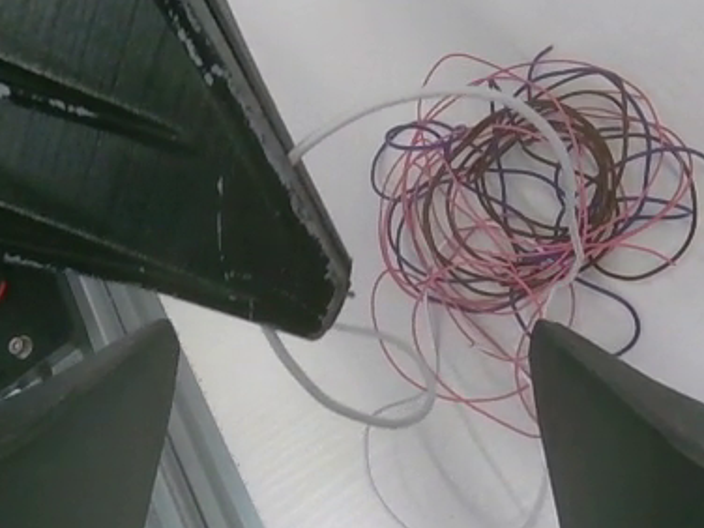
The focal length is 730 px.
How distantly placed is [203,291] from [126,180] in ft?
0.068

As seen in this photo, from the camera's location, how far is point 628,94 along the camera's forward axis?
350mm

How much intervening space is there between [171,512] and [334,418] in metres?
0.098

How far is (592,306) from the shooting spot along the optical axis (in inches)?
12.77

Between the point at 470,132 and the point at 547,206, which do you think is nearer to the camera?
the point at 547,206

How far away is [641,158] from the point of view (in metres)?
0.340

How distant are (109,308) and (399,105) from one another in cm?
20.1

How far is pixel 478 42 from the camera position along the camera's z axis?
0.392m

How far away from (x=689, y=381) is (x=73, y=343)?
319 mm

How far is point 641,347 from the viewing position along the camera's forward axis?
312 mm

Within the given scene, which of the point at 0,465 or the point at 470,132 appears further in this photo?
the point at 470,132

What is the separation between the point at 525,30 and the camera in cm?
38.4

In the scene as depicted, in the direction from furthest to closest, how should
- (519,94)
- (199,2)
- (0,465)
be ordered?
(519,94)
(199,2)
(0,465)

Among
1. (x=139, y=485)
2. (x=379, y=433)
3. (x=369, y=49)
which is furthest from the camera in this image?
(x=369, y=49)

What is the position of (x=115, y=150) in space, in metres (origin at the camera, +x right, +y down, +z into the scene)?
(-0.035, -0.017, 0.108)

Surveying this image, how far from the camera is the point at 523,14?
1.272 feet

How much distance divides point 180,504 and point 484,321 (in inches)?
6.98

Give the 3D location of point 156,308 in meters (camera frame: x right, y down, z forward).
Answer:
(-0.110, 0.025, 0.412)

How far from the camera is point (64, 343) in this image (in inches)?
16.26

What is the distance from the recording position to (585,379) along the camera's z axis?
0.380ft

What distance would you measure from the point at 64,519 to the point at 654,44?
0.350 m

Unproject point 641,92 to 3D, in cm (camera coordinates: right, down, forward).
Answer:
(13.9, -8.2, 34.9)
